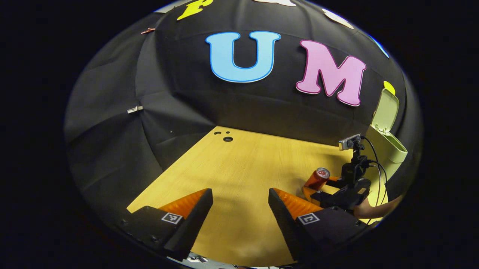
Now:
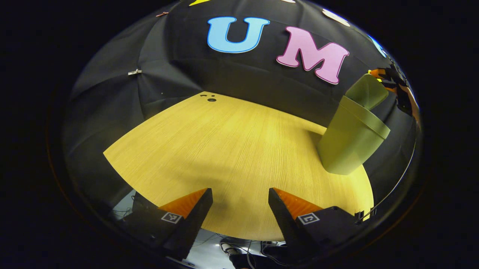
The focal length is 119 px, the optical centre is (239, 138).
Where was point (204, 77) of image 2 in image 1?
[214, 111]
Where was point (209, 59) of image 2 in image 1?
[218, 91]
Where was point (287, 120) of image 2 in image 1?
[311, 152]
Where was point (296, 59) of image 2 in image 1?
[317, 84]
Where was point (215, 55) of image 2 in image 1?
[225, 86]
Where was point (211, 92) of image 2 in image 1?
[225, 128]
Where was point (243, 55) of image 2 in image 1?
[257, 84]
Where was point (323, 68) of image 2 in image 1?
[345, 90]
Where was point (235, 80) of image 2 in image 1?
[252, 114]
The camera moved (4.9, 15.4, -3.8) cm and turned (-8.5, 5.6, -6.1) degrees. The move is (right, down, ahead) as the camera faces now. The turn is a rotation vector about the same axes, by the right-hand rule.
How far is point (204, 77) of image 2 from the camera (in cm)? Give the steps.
Match in image 1: (214, 111)
Lens distortion: too large to triangulate
Estimated depth ≈ 64.4 cm
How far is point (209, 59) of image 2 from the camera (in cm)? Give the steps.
Match in image 1: (218, 91)
Lens distortion: too large to triangulate
Estimated depth ≈ 54.0 cm
